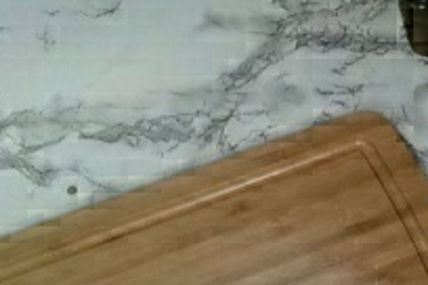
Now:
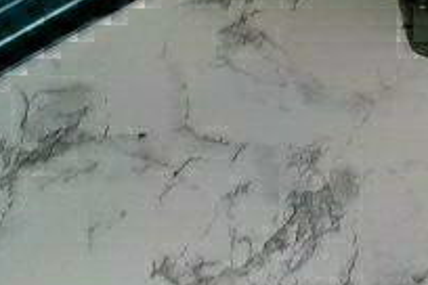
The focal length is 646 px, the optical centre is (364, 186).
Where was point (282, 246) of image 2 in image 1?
[364, 2]
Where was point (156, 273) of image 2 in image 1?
[275, 1]
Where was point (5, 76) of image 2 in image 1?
out of view
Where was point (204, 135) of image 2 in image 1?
out of view
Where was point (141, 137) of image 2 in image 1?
out of view
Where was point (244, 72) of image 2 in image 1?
out of view
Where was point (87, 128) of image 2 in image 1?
out of view
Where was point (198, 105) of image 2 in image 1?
out of view
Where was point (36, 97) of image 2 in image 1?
out of view
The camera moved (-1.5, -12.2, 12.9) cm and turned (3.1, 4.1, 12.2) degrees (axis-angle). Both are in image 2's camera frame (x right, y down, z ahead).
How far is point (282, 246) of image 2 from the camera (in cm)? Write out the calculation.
Same point in image 1: (364, 2)
Lens distortion: small
With the camera's turn undone = (364, 2) rotated by (-3.1, -4.1, -12.2) degrees = (283, 47)
Shift in y = 47 - 246 = -199 px
Pixels from centre = 47 - 186 = -139 px
Depth = (focal length * move down - pixels from centre * move ahead) / shift = (646 * (-12.2) - (-139) * 12.9) / (-199) = (-7881.2 - (-1793.1)) / (-199) = -6088.1 / (-199) = 30.6 cm
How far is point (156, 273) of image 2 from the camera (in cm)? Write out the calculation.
Same point in image 1: (275, 1)
Lens distortion: small
With the camera's turn undone = (275, 1) rotated by (-3.1, -4.1, -12.2) degrees = (195, 63)
Shift in y = 63 - 273 = -210 px
Pixels from centre = 63 - 186 = -123 px
Depth = (focal length * move down - pixels from centre * move ahead) / shift = (646 * (-12.2) - (-123) * 12.9) / (-210) = (-7881.2 - (-1586.7)) / (-210) = -6294.5 / (-210) = 30.0 cm
